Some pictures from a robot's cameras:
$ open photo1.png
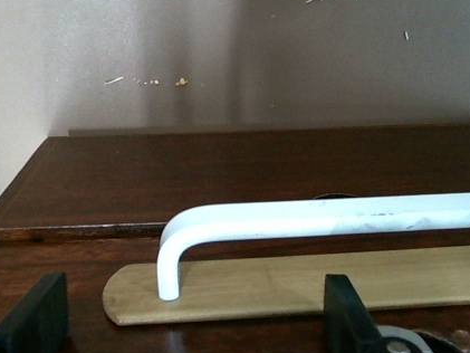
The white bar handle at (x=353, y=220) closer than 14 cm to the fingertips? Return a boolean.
True
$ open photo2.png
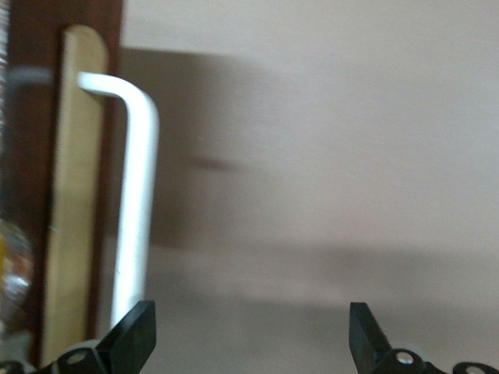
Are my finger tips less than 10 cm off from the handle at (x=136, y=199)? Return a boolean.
True
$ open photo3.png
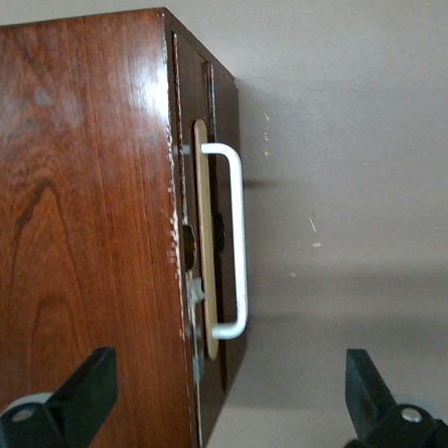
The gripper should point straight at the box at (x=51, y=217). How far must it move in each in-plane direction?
Left: 14.3 cm and up: 4.5 cm
